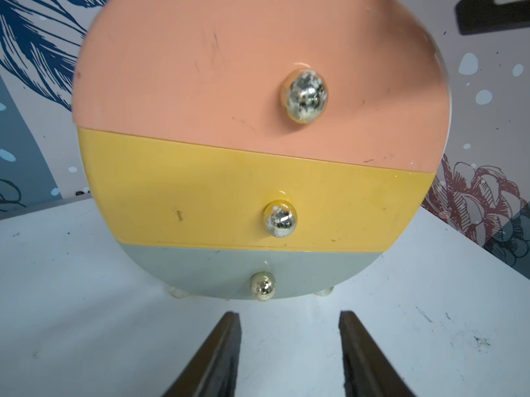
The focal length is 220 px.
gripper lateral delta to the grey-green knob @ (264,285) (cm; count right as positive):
-2.0
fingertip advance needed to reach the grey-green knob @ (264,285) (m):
0.059
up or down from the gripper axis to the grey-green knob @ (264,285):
down
